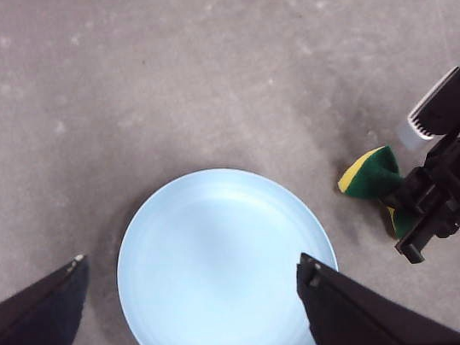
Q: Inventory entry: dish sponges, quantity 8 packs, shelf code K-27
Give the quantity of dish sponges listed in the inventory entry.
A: The listed quantity is 8 packs.
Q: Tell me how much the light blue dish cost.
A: I can't tell what the dish cost from the photo.
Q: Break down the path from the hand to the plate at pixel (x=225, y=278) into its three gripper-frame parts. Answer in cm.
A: 3.1 right; 14.0 down; 20.5 forward
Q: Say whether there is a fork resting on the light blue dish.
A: No, there is no fork on the light blue dish.
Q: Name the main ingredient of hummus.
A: Chickpeas
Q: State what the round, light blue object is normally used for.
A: It is normally used for holding or serving food.
